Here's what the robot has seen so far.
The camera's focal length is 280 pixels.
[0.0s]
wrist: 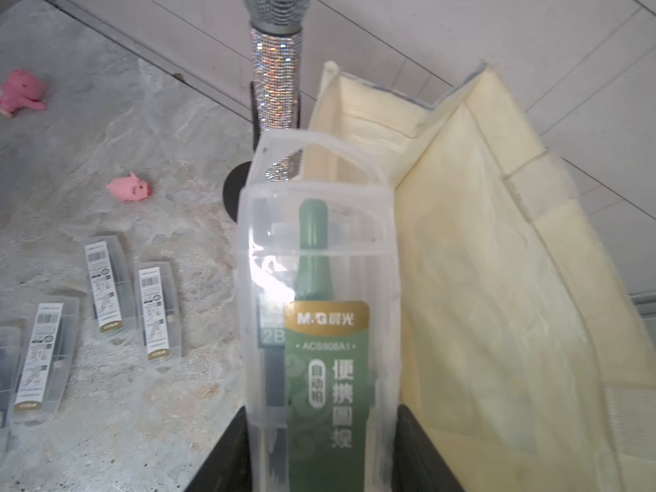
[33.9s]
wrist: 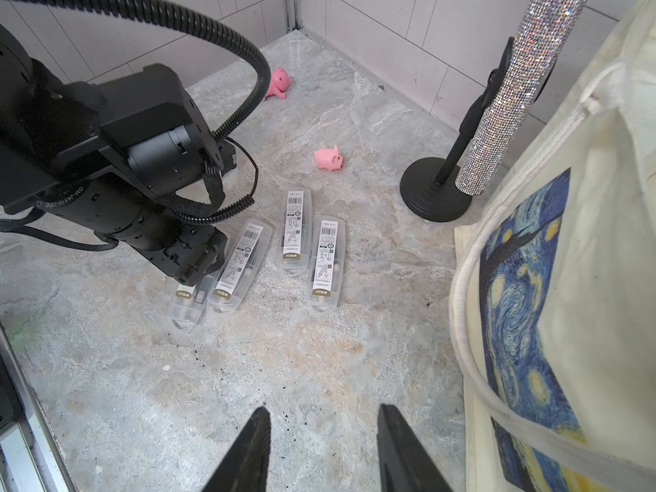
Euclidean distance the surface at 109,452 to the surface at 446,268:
18.5 inches
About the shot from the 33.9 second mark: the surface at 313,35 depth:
26.9 inches
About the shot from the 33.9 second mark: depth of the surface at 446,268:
15.9 inches
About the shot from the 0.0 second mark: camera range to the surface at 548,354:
8.9 inches
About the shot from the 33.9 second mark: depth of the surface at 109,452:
11.6 inches
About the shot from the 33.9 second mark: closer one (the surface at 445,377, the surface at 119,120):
The surface at 119,120
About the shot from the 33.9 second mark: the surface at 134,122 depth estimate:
7.2 inches
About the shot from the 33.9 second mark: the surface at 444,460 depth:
11.5 inches
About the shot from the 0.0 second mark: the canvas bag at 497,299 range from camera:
10.2 inches
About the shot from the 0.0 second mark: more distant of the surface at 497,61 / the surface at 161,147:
The surface at 161,147
